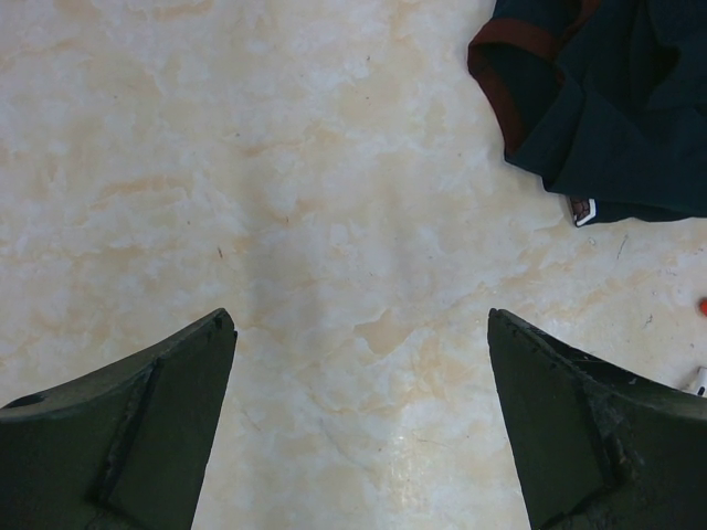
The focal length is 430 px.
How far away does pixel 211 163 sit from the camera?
1.086 feet

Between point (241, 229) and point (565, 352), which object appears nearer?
point (565, 352)

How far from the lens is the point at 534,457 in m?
0.109

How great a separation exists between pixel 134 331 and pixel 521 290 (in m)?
0.289

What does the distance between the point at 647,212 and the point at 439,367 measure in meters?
0.183

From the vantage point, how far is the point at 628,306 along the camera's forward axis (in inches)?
12.11

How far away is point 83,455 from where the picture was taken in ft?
0.227

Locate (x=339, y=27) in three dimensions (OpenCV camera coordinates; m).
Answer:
(-0.015, -0.188, 0.337)

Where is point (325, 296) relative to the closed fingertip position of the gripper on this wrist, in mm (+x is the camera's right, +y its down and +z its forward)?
(-26, 4, 169)

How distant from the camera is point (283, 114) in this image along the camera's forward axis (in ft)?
1.090

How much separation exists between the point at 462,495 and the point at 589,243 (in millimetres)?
202

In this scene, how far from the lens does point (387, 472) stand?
12.00 inches

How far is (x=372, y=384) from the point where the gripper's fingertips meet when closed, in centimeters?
17.5

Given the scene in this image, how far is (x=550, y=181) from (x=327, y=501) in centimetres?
27.4

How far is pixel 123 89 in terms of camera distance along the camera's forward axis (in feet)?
1.116

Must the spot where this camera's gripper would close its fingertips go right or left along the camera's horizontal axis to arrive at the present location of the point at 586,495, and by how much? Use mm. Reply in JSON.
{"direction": "right", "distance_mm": 44}

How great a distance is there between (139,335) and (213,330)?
230 mm

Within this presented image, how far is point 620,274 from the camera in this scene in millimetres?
310

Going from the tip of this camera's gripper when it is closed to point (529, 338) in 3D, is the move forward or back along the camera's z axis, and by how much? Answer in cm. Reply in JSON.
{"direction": "back", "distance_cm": 3.6}

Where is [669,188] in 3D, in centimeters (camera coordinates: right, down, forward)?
(20.2, -5.0, 27.7)

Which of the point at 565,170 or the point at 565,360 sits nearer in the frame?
the point at 565,360

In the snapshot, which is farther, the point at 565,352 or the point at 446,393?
the point at 446,393

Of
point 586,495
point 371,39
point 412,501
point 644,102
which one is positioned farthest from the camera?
point 371,39

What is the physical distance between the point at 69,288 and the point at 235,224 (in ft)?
0.452

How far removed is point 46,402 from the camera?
2.91 inches

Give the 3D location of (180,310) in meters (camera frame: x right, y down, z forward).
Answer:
(-0.133, 0.034, 0.322)

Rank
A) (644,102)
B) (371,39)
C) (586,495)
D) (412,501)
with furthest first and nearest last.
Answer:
(371,39) → (412,501) → (644,102) → (586,495)
